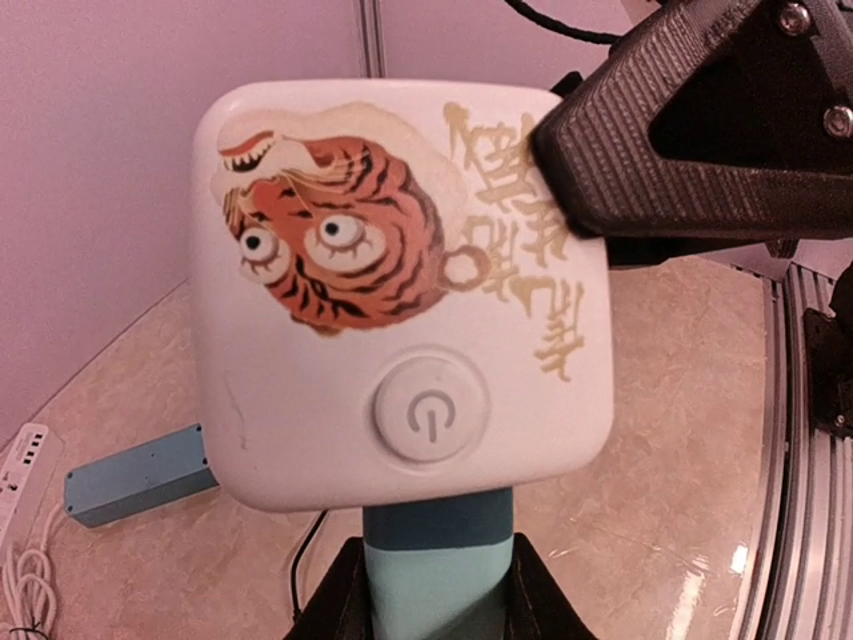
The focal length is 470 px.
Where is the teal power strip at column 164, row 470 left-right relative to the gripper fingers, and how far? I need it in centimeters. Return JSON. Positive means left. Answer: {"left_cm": 22.2}
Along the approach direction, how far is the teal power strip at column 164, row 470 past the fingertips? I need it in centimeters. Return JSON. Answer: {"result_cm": 19.0}
